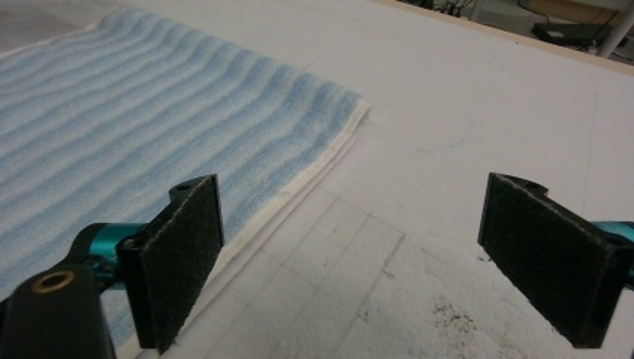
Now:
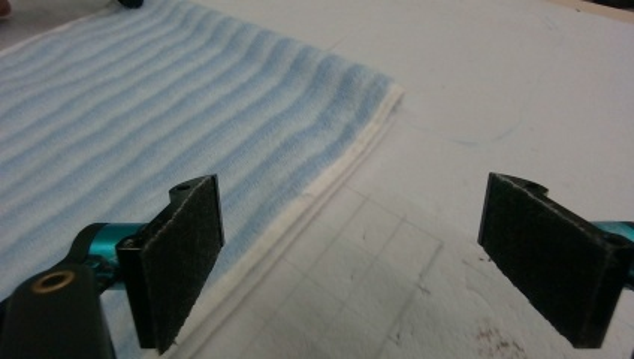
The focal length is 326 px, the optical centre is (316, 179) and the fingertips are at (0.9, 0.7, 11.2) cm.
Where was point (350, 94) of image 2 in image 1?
[323, 107]
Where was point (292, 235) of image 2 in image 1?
[270, 229]
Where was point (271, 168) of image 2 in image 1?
[251, 170]
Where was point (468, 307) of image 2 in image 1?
[426, 287]
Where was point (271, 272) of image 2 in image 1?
[251, 262]
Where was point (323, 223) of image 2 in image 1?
[299, 219]
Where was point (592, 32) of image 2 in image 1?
[529, 61]
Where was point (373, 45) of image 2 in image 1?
[343, 66]
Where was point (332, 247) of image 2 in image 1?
[307, 239]
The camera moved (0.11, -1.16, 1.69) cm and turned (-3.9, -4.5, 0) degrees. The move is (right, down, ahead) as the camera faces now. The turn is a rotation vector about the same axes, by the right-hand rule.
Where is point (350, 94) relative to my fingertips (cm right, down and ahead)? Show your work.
Match in image 1: (323, 107)
Lens distortion: small
Corrected for the turn = (323, 107) rotated by (3.9, 4.5, 0) degrees = (349, 83)
Parallax in y = 83 - 94 = -11 px
Pixels from centre = 83 - 179 = -96 px
Depth = (focal length · move down - pixels from centre · move ahead) / parallax = (326 · (-1.16) - (-96) · 1.69) / (-11) = (-378.16 - (-162.24)) / (-11) = -215.92 / (-11) = 19.6 cm
Right of the camera = (x - centre x) · depth / focal length = (350 - 316) · 19.6 / 326 = 2.0 cm
Down from the camera = (y - centre y) · depth / focal length = (94 - 179) · 19.6 / 326 = -5.1 cm
From the fingertips = (right, down, depth) - fingertips = (2.0, -5.1, 19.6) - (0.9, 0.7, 11.2) = (1.1, -5.8, 8.4) cm
Is that point where the fingertips would close? no
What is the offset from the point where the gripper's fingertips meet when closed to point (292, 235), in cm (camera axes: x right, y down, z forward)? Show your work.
Match in image 1: (270, 229)
Lens distortion: small
Corrected for the turn = (270, 229) rotated by (3.9, 4.5, 0) degrees = (296, 206)
Parallax in y = 206 - 235 = -29 px
Pixels from centre = 206 - 179 = 27 px
Depth = (focal length · move down - pixels from centre · move ahead) / parallax = (326 · (-1.16) - 27 · 1.69) / (-29) = (-378.16 - 45.63) / (-29) = -423.79 / (-29) = 14.6 cm
Right of the camera = (x - centre x) · depth / focal length = (292 - 316) · 14.6 / 326 = -1.1 cm
Down from the camera = (y - centre y) · depth / focal length = (235 - 179) · 14.6 / 326 = 2.5 cm
From the fingertips = (right, down, depth) - fingertips = (-1.1, 2.5, 14.6) - (0.9, 0.7, 11.2) = (-2.0, 1.8, 3.4) cm
Is that point where the fingertips would close? no
